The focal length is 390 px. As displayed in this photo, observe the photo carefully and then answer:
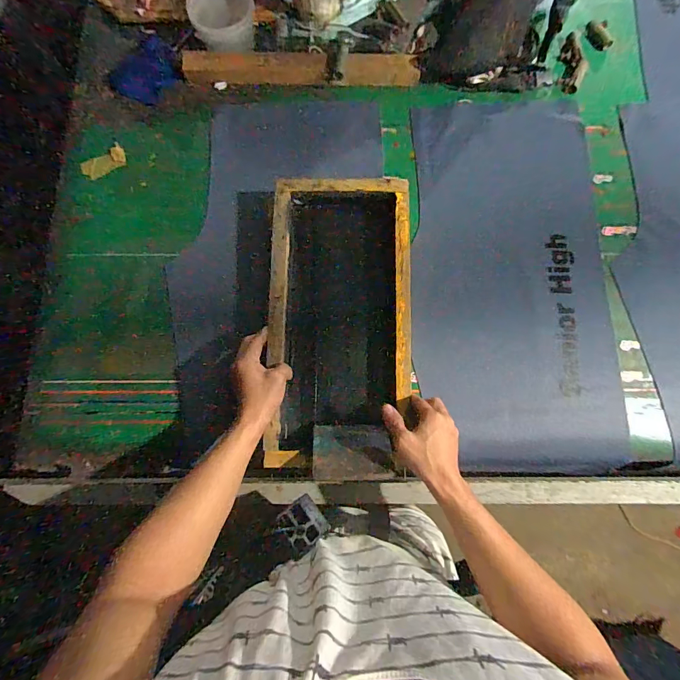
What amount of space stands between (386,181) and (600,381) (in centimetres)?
47.0

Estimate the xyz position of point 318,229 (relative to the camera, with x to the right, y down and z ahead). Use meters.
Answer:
(-0.034, -0.179, 0.635)

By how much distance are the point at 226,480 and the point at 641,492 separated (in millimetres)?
615

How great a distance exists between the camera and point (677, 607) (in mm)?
1434

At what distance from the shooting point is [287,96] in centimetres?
74.8

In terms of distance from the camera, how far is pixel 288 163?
72.5 cm

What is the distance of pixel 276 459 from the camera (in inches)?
21.88

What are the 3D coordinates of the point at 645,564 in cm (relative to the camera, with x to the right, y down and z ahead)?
(115.2, 84.6, 147.6)

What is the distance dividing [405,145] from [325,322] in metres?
0.374

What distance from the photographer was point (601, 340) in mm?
636

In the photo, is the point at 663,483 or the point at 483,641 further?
the point at 663,483

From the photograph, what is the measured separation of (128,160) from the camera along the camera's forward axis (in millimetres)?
715

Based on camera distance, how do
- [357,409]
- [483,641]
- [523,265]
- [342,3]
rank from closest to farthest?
[483,641], [357,409], [523,265], [342,3]

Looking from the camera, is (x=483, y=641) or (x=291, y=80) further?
(x=291, y=80)

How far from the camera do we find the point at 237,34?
2.452ft

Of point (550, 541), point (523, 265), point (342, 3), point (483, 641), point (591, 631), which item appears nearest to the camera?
point (483, 641)

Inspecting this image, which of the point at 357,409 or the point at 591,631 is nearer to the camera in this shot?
the point at 591,631

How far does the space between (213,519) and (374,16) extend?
35.74 inches

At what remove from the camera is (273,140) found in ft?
2.394

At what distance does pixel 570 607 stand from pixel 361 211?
57.3 centimetres

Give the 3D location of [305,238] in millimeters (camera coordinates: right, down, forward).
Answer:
(-55, -163, 633)

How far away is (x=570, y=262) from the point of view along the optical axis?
2.194 ft

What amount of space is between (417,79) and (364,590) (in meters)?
0.829
